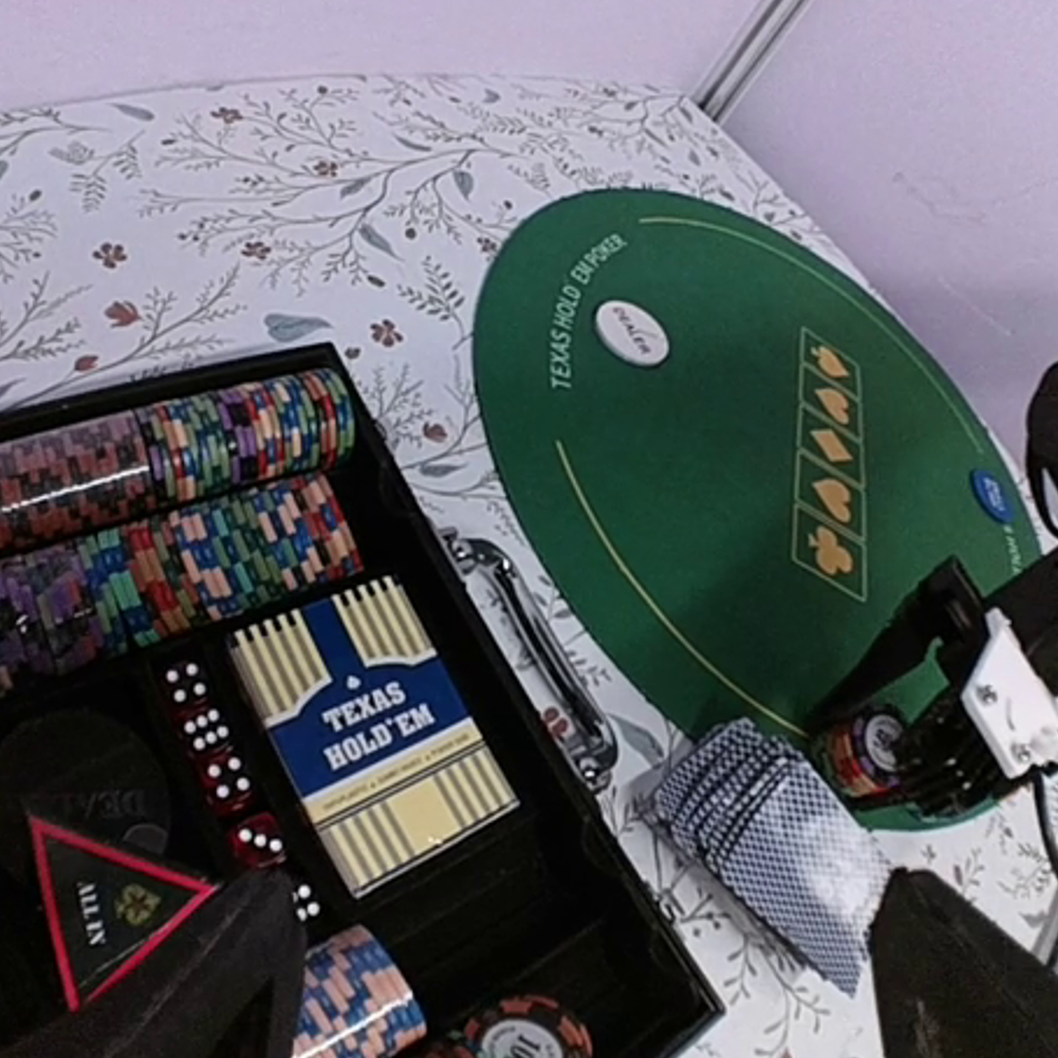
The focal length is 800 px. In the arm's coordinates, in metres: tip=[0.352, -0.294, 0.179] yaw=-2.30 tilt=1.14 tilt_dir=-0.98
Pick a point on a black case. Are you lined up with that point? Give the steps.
Black case: pixel (537, 905)
Where the gripper would land if lowered straight down: (364, 960)
Error right in the picture ≈ 0.067 m
Error up in the picture ≈ 0.027 m
Picture right, in the arm's axes = (cos(yaw), sin(yaw)) = (cos(-2.30), sin(-2.30)) = (-0.666, -0.746)
Picture up, in the arm's axes = (-sin(yaw), cos(yaw)) = (0.746, -0.666)
Move = error right × picture right + error up × picture up = 0.067 × (-0.666, -0.746) + 0.027 × (0.746, -0.666) = (-0.024, -0.068) m
Goal = tip + move = (0.352, -0.294) + (-0.024, -0.068) = (0.328, -0.362) m
Distance to move = √((-0.024)² + (-0.068)²) = 0.072 m
Lined up (within 0.02 m)? 0.072 ≥ 0.02, so no
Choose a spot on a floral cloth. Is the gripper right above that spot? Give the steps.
Floral cloth: pixel (45, 252)
Where the gripper would land if lowered straight down: (364, 960)
Error right in the picture ≈ -0.194 m
Error up in the picture ≈ 0.262 m
Picture right, in the arm's axes = (cos(yaw), sin(yaw)) = (cos(-2.30), sin(-2.30)) = (-0.666, -0.746)
Picture up, in the arm's axes = (-sin(yaw), cos(yaw)) = (0.746, -0.666)
Move = error right × picture right + error up × picture up = -0.194 × (-0.666, -0.746) + 0.262 × (0.746, -0.666) = (0.325, -0.030) m
Goal = tip + move = (0.352, -0.294) + (0.325, -0.030) = (0.677, -0.324) m
Distance to move = √(0.325² + (-0.030)²) = 0.326 m
Lined up (within 0.02 m)? 0.326 ≥ 0.02, so no
